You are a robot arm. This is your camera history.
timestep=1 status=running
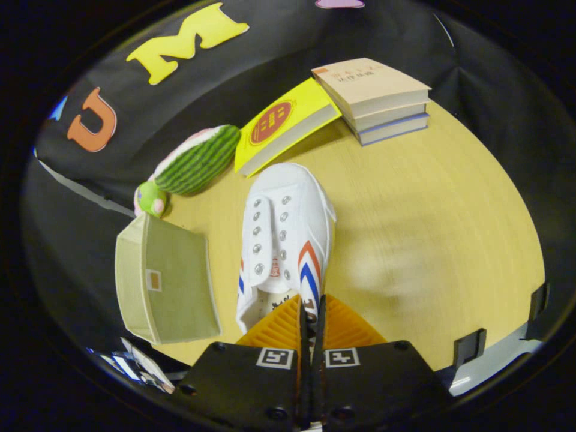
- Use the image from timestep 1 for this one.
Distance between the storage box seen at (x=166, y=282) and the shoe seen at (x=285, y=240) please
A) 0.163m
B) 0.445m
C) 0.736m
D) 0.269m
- D) 0.269m
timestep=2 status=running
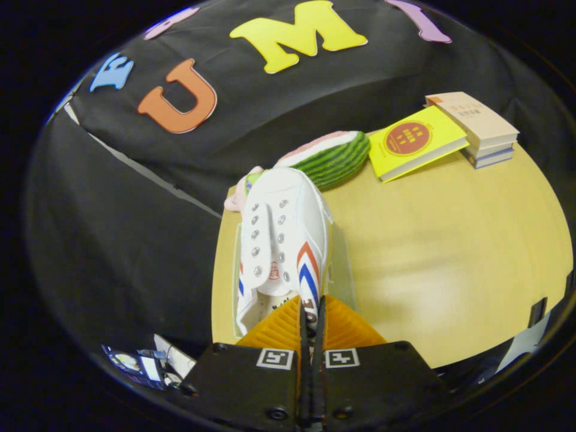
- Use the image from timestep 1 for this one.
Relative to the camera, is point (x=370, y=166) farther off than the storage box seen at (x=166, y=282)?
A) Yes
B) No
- A) Yes
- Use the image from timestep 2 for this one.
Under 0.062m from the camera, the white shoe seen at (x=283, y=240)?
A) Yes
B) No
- B) No
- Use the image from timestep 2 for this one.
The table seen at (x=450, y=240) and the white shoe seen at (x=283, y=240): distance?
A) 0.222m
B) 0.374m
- B) 0.374m
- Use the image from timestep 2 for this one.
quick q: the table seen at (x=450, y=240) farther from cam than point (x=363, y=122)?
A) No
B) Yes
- A) No
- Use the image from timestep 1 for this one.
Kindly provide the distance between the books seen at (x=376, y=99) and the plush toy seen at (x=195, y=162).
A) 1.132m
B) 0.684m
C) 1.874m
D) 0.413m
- D) 0.413m
